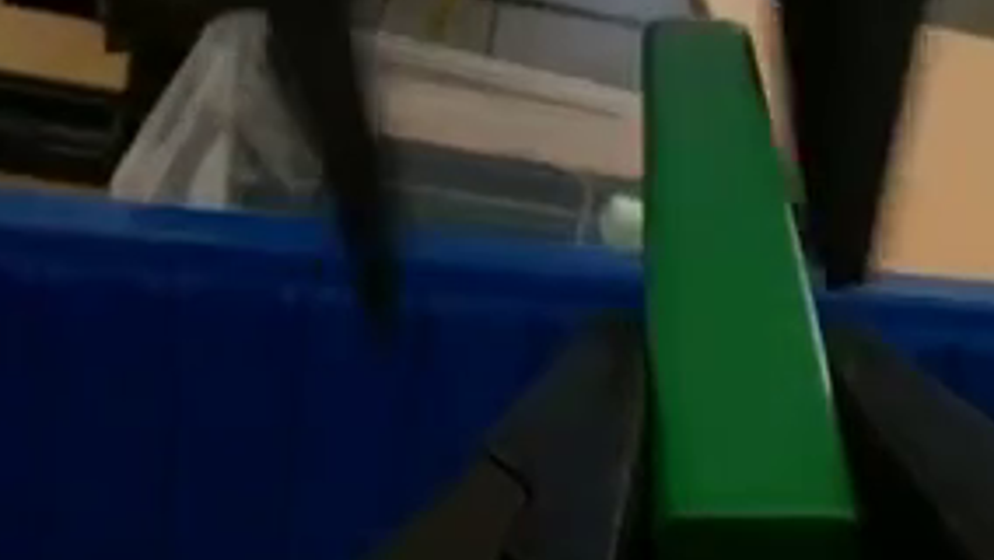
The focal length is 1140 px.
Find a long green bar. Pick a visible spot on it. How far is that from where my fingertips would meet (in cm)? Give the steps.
Where the fingertips would meet: pixel (726, 357), depth ~ 10.9 cm
Long green bar: pixel (754, 516), depth ~ 7.4 cm
Forward = object depth - fingertip depth = 7.4 - 10.9 = -3.5 cm
Right of the fingertips ~ -0.2 cm
Down from the fingertips ~ 0.4 cm
Total distance = sqrt(forward**2 + right**2 + down**2) = sqrt((-3.5)**2 + (-0.2)**2 + 0.4**2) = 3.5 cm
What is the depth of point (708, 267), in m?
0.100
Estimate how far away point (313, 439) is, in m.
0.324
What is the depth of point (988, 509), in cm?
6.7
